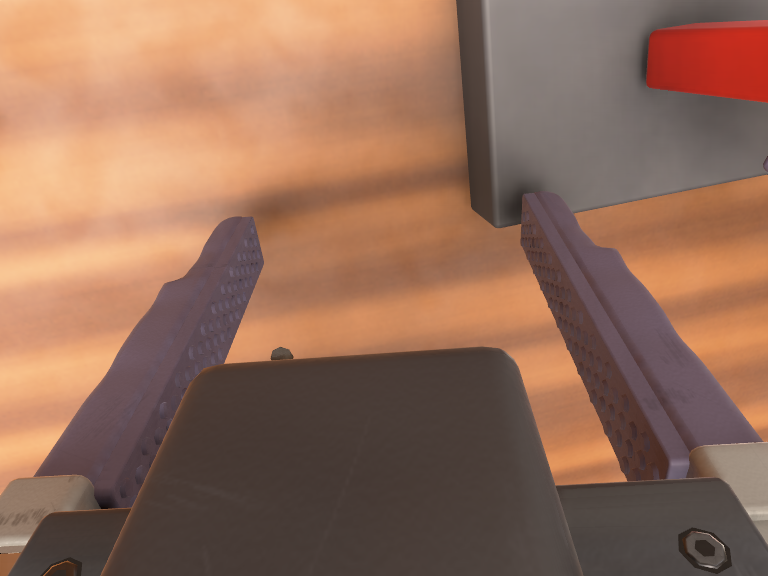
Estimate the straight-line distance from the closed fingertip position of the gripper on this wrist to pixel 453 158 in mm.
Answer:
42

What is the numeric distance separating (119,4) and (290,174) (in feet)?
0.22

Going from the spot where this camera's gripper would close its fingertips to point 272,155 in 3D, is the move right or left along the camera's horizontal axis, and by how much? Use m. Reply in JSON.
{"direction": "left", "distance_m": 0.038}

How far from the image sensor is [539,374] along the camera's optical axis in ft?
0.77

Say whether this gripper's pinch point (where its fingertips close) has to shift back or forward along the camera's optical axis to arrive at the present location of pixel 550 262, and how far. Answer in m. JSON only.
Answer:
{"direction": "back", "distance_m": 0.035}

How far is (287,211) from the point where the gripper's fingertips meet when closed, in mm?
40

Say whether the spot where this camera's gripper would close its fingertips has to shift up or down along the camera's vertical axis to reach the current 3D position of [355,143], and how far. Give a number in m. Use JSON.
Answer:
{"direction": "up", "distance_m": 0.030}

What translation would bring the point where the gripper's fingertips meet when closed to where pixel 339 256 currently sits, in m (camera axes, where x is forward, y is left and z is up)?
(0.029, 0.018, -0.007)

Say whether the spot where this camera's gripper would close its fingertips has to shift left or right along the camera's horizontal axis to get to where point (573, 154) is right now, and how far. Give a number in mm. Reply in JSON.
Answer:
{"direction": "right", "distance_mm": 58}

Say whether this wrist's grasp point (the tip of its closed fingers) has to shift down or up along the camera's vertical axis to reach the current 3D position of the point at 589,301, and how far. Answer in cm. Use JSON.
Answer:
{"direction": "down", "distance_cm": 2.1}

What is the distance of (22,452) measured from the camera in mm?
204

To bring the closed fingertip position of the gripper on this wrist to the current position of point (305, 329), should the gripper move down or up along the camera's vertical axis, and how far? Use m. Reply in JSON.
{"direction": "down", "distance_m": 0.034}

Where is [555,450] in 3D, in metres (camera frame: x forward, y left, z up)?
(0.255, -0.081, -0.077)

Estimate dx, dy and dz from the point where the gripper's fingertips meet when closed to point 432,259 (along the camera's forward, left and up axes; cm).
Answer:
(3.6, -1.7, -0.7)

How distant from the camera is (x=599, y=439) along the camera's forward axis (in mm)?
258

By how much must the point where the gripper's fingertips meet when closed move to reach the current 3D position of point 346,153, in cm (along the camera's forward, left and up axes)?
(1.4, 1.4, 2.7)

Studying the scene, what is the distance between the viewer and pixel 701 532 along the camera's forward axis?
56 millimetres

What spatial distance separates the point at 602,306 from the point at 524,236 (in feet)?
0.19

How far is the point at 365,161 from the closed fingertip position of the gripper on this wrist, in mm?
31

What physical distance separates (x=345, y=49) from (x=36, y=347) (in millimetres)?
146
